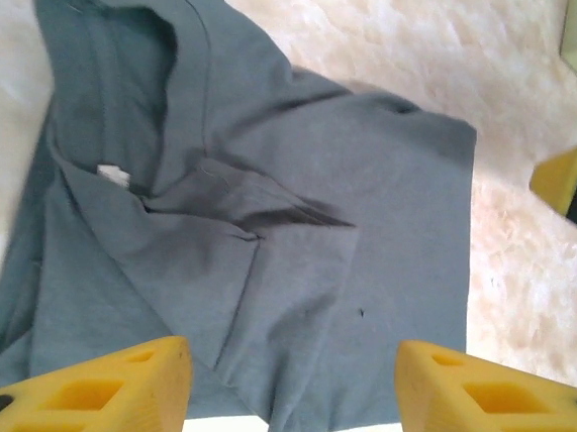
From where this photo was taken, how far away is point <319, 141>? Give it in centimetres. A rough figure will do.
I'd estimate 26 cm.
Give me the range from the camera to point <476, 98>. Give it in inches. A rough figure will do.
That's 15 in.
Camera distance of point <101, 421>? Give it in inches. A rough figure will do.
Close to 2 in.
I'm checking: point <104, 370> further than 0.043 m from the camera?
yes
